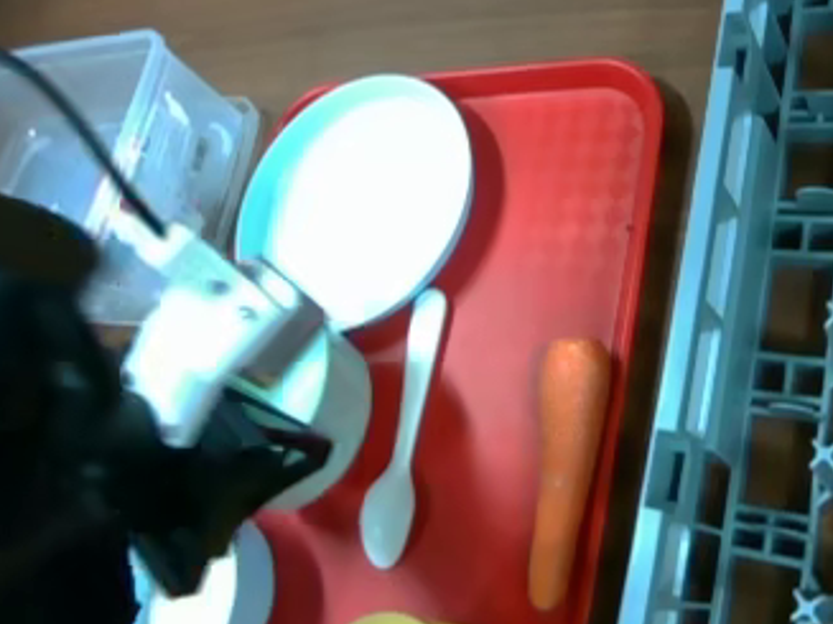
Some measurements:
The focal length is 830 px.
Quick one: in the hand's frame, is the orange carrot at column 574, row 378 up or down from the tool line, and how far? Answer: You'd move 15.6 centimetres down.
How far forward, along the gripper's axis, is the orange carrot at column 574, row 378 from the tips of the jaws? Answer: Estimated 27.2 centimetres.
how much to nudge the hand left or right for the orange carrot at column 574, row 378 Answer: I'd say 2.5 centimetres right.
